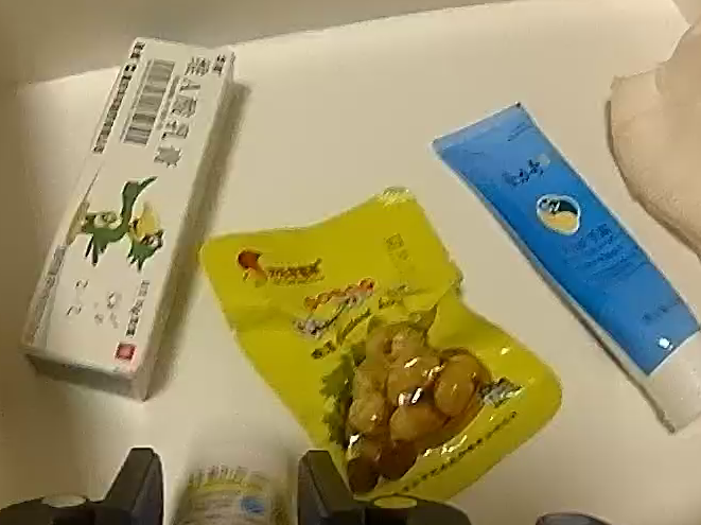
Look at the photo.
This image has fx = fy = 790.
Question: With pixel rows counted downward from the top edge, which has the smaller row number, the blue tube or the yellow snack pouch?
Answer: the blue tube

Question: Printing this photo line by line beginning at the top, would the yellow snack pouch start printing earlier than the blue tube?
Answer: no

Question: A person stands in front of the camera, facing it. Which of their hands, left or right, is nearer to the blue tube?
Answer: left

